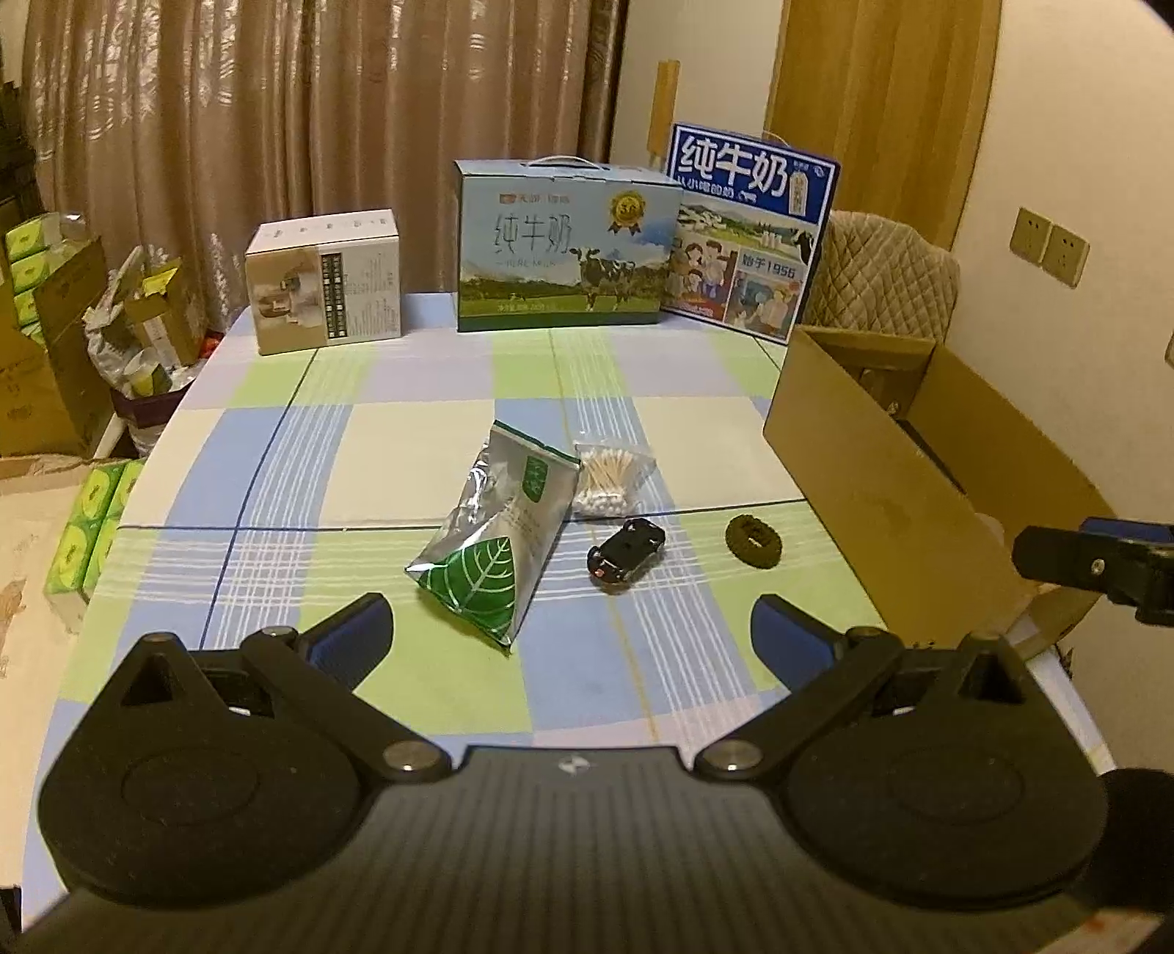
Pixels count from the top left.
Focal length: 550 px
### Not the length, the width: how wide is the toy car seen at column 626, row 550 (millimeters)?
Looks like 34 mm.

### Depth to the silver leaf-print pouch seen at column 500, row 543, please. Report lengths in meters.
Maybe 0.359 m.

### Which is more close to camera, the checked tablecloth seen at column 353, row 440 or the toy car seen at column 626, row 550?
The toy car is closer to the camera.

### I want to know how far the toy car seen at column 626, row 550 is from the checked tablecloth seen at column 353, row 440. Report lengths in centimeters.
About 27.2 cm, straight-line.

